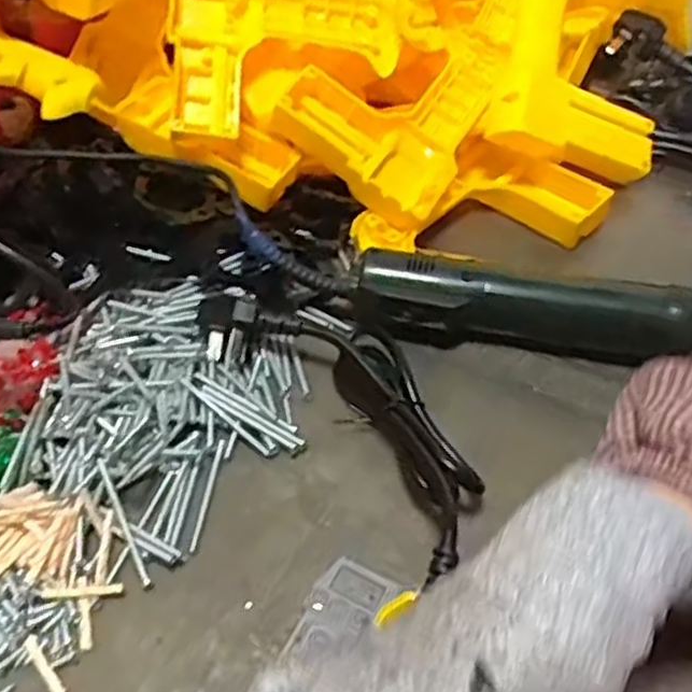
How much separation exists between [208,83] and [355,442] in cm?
25.7

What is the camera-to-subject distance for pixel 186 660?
0.32 m

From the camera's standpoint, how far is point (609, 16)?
587mm

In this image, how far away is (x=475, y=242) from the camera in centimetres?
52.5

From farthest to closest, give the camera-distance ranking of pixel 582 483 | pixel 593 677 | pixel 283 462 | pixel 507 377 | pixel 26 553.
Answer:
pixel 507 377
pixel 283 462
pixel 26 553
pixel 582 483
pixel 593 677

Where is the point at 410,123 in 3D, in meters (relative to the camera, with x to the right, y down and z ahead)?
(0.042, -0.144, 0.500)

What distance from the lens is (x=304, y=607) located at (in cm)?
33.9

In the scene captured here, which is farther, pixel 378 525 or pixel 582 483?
pixel 378 525

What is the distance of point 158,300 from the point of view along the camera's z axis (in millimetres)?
441

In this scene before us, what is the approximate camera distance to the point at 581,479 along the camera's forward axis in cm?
27.8

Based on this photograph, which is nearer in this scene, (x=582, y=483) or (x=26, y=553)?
(x=582, y=483)

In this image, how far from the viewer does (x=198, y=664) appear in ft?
1.05

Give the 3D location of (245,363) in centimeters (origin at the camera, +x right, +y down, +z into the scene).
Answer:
(-5.6, 1.0, 42.5)

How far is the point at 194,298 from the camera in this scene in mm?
444

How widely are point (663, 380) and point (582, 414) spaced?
0.353 feet

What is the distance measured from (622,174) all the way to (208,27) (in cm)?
29.9

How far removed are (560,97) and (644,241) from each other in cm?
12.1

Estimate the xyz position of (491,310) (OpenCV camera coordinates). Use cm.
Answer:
(8.1, -2.0, 43.1)

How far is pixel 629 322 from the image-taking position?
0.42 m

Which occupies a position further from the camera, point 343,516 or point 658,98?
point 658,98

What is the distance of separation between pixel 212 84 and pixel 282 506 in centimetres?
28.1

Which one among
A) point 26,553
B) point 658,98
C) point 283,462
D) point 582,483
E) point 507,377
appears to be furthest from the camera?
point 658,98

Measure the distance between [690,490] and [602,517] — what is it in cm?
3.7
